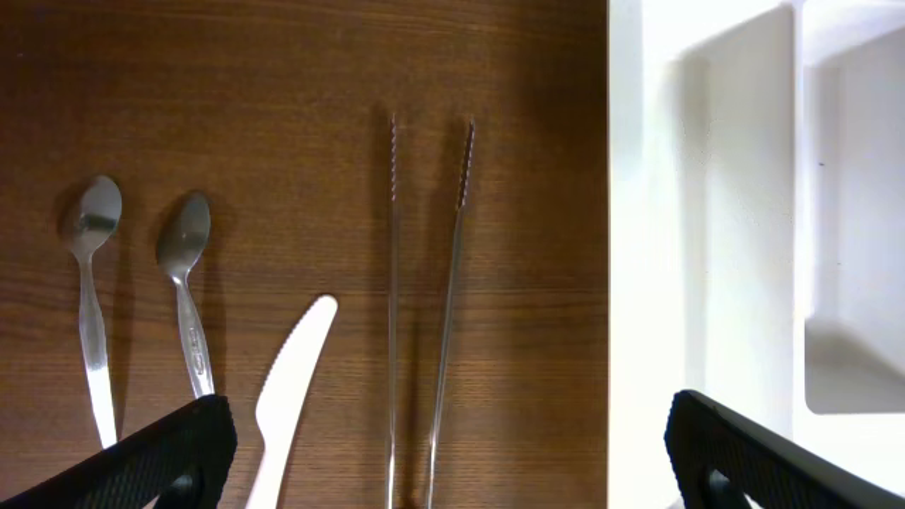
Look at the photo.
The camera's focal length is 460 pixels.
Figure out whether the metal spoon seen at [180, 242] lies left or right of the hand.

left

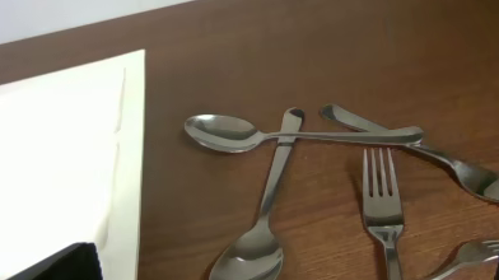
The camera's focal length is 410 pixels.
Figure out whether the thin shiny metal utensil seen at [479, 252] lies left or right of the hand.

right

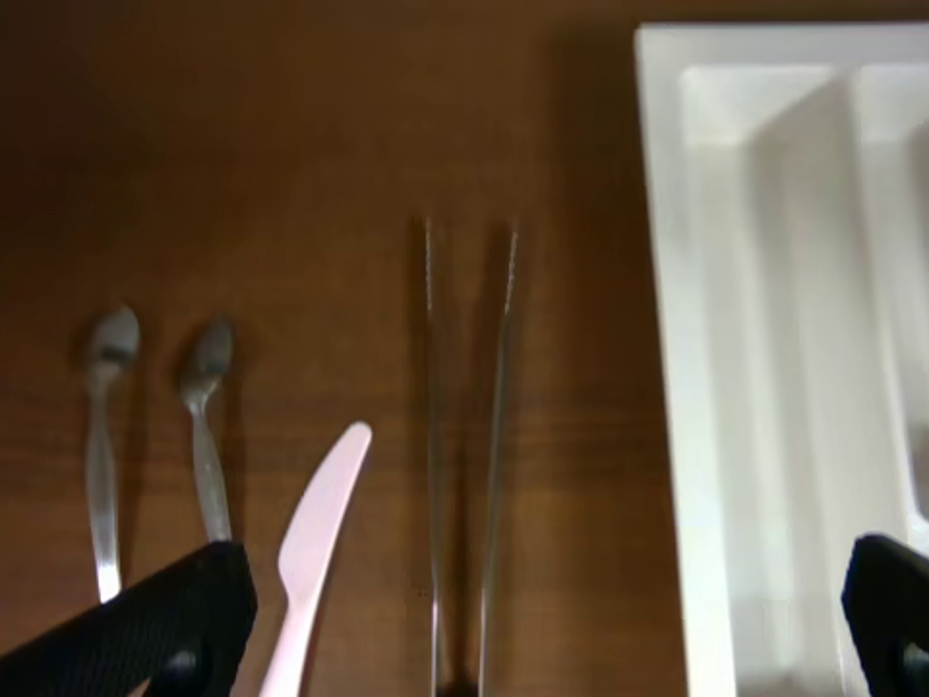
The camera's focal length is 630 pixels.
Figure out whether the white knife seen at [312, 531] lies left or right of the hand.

left

